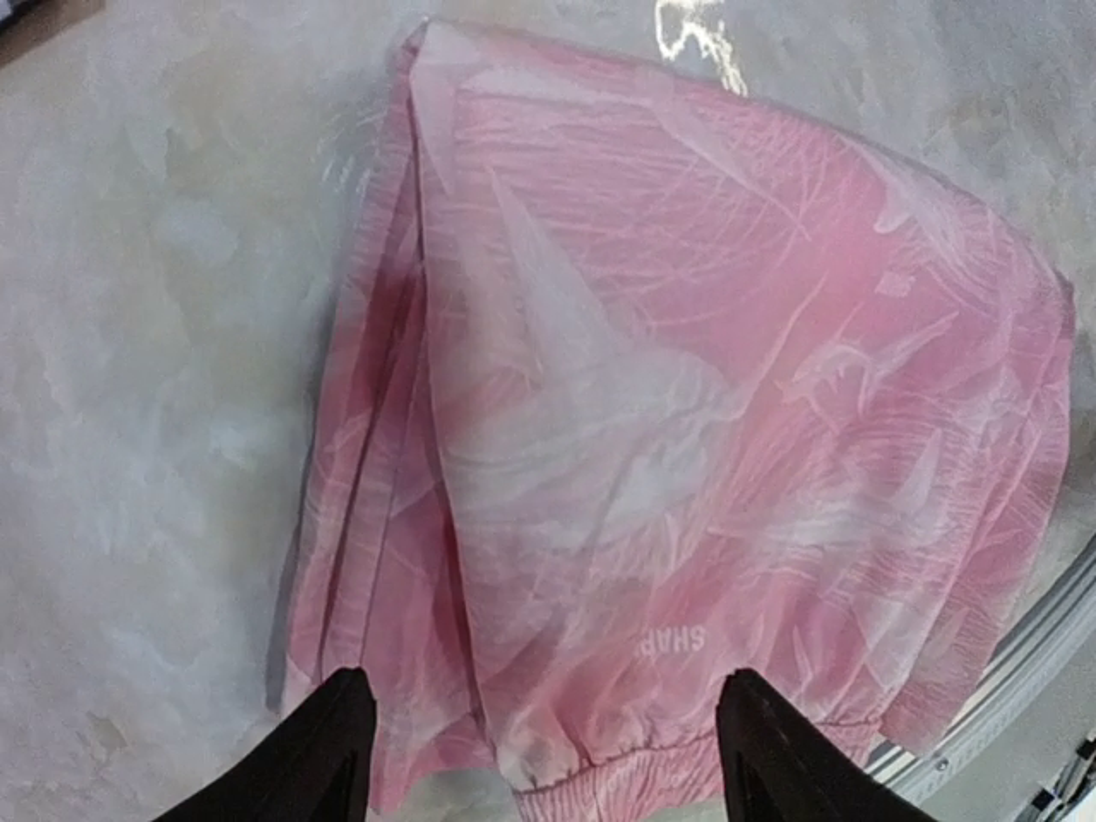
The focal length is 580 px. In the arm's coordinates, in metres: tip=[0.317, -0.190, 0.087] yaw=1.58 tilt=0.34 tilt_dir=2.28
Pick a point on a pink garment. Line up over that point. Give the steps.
Pink garment: at (694, 398)
Where the gripper would land: (498, 584)
Gap right in the image ≈ 0.048 m
Gap up in the image ≈ 0.043 m
Image right, in the arm's axes = (cos(yaw), sin(yaw)) = (cos(1.58), sin(1.58)) = (-0.009, 1.000)
Image up, in the arm's axes = (-sin(yaw), cos(yaw)) = (-1.000, -0.009)
Move = gap right × image right + gap up × image up = 0.048 × (-0.009, 1.000) + 0.043 × (-1.000, -0.009) = (-0.043, 0.048) m
New position = tip + move = (0.317, -0.190) + (-0.043, 0.048) = (0.274, -0.142) m
Distance to move = √((-0.043)² + 0.048²) = 0.064 m
Lined up before the move (within 0.02 m)? 0.064 ≥ 0.02, so no
